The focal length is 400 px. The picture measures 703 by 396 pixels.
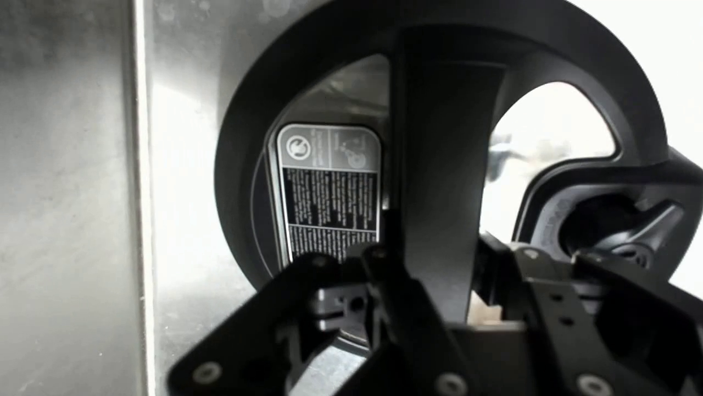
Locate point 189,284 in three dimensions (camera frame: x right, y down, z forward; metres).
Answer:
(-0.123, 0.064, 0.302)

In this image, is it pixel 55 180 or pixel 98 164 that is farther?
pixel 98 164

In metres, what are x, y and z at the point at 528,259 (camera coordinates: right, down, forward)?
(0.054, 0.019, 0.126)

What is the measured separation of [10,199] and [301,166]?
12.7 centimetres

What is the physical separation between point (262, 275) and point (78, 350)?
130mm

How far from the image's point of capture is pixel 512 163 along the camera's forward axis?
9.01 inches

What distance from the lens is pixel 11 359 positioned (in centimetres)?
19.7

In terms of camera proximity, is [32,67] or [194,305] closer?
[32,67]

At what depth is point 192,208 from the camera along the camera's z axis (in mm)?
274

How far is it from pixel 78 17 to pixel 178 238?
0.148 metres

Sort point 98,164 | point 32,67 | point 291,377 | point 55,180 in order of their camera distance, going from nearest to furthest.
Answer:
point 291,377, point 32,67, point 55,180, point 98,164

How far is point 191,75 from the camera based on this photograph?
23.6cm

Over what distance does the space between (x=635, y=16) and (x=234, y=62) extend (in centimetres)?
20.6

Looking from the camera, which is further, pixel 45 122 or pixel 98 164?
pixel 98 164

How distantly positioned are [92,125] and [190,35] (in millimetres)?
72

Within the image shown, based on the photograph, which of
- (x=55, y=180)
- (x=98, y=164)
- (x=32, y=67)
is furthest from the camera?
(x=98, y=164)

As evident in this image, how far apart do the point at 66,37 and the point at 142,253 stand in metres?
0.152

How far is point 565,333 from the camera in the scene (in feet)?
0.275

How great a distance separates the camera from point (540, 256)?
12.7 cm

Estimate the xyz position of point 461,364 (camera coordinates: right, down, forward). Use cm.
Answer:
(1.9, 3.0, 7.3)

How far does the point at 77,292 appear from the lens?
23.5 centimetres

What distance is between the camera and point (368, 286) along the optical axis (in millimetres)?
106

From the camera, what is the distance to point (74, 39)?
0.626 ft
